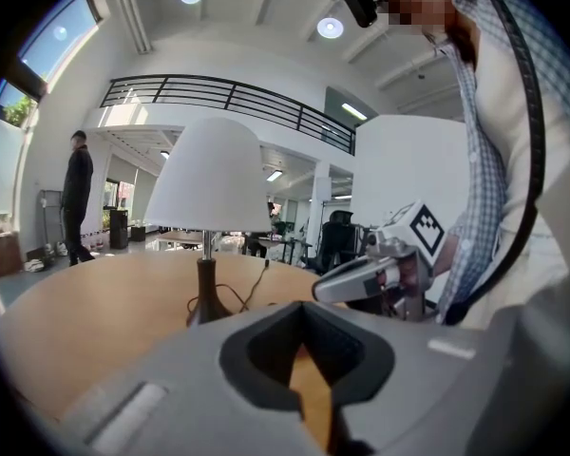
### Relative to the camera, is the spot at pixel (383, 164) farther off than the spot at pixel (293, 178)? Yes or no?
no

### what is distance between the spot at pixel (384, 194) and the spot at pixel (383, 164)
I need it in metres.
~0.59 meters

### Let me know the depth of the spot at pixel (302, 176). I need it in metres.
Maybe 4.34 meters.

